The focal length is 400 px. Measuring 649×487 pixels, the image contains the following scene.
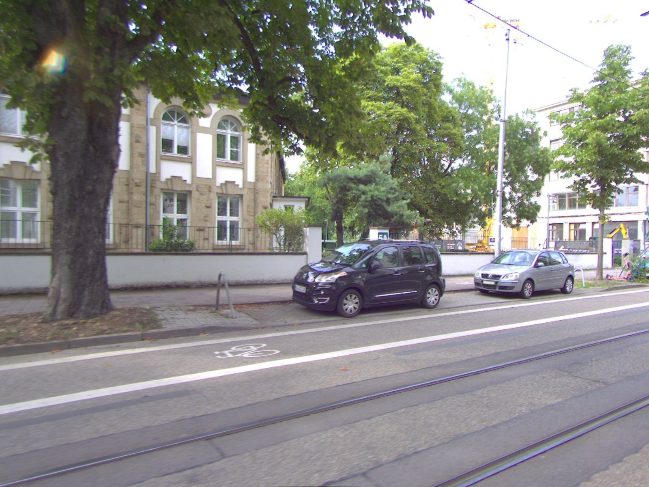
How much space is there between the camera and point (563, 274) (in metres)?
13.5

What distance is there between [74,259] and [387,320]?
224 inches

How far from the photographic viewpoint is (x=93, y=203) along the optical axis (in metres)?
6.77

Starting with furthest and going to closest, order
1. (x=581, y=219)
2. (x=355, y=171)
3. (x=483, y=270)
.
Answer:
(x=581, y=219), (x=355, y=171), (x=483, y=270)

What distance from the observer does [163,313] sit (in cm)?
745

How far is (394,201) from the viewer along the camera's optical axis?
20.7 metres

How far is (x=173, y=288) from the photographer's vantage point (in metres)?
10.8

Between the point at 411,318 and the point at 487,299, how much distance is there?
409 cm

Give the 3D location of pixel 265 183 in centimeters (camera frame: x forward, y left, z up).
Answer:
(1948, 287, 281)

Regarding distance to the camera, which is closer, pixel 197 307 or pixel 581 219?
pixel 197 307

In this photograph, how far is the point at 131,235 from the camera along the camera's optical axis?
1627 centimetres

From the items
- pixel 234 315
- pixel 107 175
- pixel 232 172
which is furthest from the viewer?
pixel 232 172

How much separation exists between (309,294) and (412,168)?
24569 millimetres

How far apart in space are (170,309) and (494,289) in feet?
33.4

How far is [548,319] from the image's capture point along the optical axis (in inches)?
313

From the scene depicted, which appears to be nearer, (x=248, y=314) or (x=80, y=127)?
(x=80, y=127)

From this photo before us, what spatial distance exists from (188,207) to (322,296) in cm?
1129

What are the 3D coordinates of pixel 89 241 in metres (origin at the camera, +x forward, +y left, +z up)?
(6.72, 4.00, 0.04)

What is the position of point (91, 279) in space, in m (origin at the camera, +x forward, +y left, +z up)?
(6.79, 4.00, -0.60)

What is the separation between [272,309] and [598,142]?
13.6 m

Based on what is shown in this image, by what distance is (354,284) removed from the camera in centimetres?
893

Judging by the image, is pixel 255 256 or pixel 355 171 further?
pixel 355 171

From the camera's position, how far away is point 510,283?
39.7ft
